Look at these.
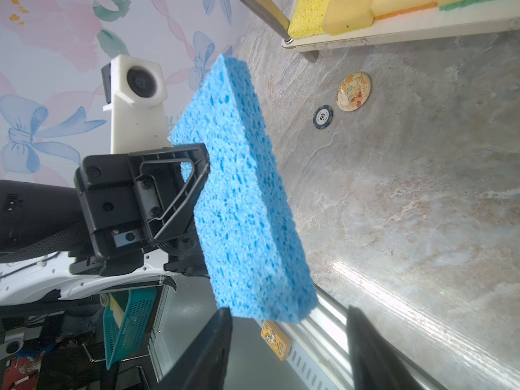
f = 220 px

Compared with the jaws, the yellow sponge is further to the right in the image.
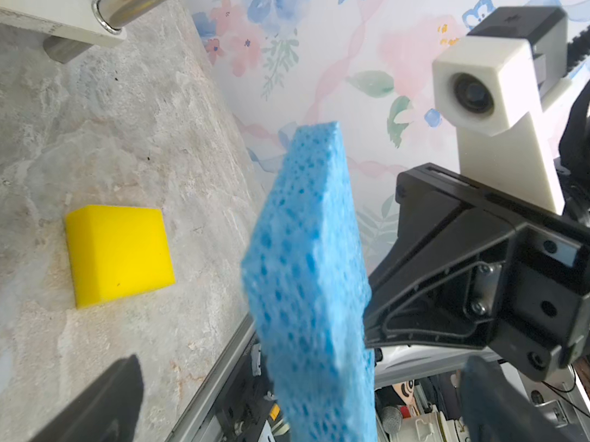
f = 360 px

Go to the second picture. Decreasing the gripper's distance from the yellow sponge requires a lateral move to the left.
